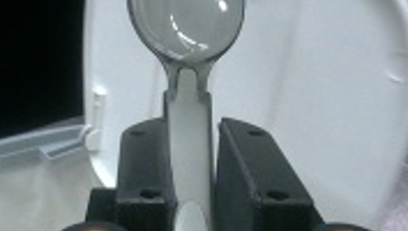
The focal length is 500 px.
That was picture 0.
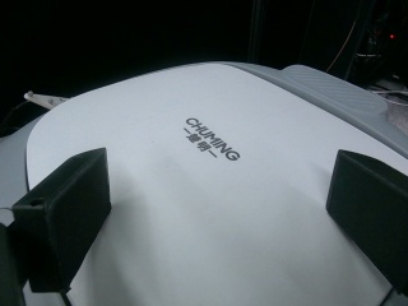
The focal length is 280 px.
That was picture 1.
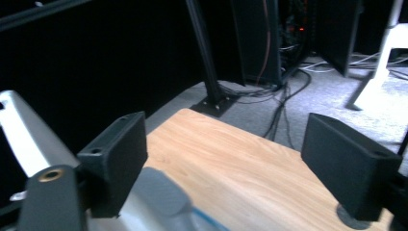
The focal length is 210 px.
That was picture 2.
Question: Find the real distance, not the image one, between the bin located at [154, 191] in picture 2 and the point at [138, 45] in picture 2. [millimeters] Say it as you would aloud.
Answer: one thousand two hundred nineteen millimetres

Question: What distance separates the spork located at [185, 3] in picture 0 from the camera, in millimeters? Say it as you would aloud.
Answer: one hundred twenty-four millimetres

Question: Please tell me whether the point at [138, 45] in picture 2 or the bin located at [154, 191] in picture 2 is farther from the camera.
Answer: the point at [138, 45] in picture 2

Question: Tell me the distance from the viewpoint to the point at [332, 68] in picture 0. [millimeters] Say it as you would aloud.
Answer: one hundred sixty-nine millimetres

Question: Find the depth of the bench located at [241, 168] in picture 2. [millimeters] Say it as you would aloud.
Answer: four hundred eighty-eight millimetres

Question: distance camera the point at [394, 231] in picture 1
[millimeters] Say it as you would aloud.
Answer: seventy-one millimetres

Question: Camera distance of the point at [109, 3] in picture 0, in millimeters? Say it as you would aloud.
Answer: two hundred forty-two millimetres

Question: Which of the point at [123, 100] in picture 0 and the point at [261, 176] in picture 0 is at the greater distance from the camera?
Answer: the point at [123, 100] in picture 0

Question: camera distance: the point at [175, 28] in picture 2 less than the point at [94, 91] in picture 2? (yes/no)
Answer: no

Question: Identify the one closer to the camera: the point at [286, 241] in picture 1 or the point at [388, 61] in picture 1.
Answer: the point at [286, 241] in picture 1

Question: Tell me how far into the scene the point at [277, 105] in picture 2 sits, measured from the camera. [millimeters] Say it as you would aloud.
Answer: one thousand six hundred eleven millimetres

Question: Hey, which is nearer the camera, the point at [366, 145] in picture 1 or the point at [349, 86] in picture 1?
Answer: the point at [366, 145] in picture 1

